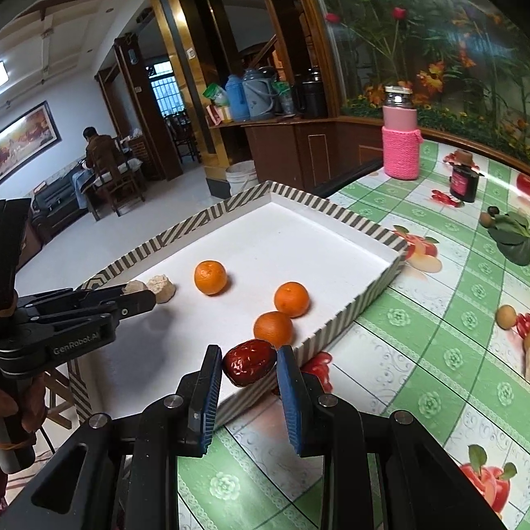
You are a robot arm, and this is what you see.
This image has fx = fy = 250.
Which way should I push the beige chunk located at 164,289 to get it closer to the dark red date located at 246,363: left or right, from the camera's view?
right
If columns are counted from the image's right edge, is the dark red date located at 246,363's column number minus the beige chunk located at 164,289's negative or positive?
negative
